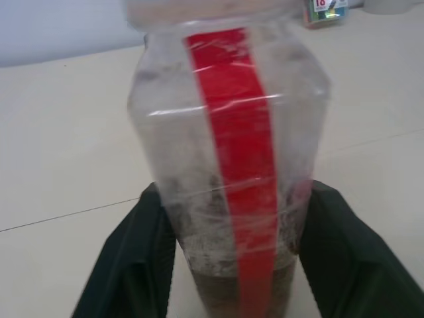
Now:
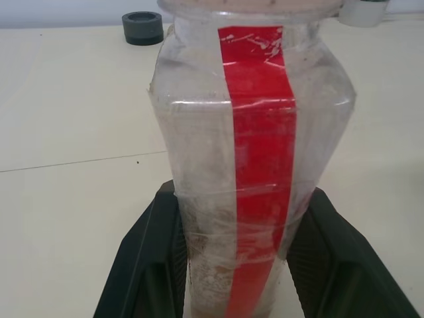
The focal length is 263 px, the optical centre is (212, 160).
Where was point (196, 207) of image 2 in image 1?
moved
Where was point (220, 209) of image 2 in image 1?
moved
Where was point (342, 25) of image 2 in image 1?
[370, 15]
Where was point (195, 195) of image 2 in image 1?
moved
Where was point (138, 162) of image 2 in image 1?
hidden
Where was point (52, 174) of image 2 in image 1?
[98, 227]
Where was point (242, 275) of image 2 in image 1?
on the gripper
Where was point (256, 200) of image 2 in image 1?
on the gripper
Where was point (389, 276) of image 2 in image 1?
on the gripper
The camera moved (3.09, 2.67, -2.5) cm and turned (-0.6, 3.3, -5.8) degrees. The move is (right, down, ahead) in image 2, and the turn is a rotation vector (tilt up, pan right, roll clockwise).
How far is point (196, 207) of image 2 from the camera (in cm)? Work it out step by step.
In image 1: it moved, so can't triangulate
Estimated depth ≈ 6.3 cm
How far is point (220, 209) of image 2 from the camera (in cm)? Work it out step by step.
In image 1: it moved, so can't triangulate
Estimated depth ≈ 6.1 cm
